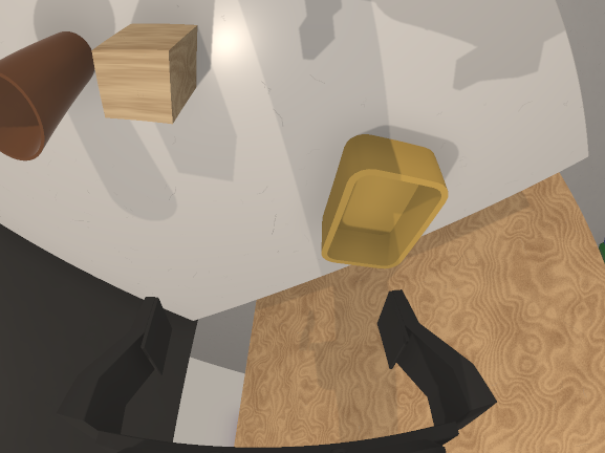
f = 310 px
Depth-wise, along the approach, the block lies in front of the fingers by 10.2 cm.
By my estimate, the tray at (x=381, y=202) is 29.4 cm from the camera.
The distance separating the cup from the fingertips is 19.7 cm.
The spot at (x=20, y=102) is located 25.9 cm from the end effector's fingertips.
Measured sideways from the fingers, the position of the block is 7.4 cm left.
